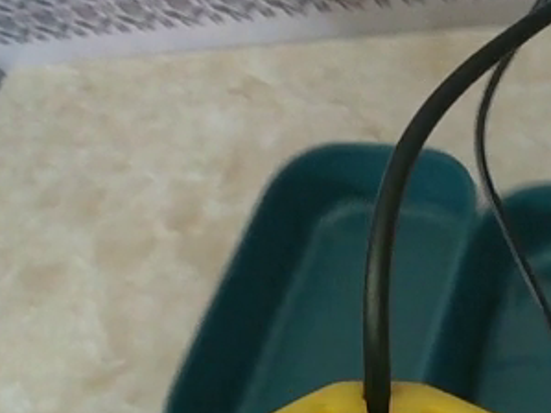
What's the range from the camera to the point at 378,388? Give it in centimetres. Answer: approximately 8.7 cm
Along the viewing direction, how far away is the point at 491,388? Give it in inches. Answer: approximately 17.8 in
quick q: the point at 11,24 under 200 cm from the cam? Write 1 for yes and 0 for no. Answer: 1
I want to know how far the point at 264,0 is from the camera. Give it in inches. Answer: approximately 26.8 in
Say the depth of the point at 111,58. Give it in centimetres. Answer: approximately 83.6 cm
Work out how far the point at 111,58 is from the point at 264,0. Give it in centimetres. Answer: approximately 23.4 cm
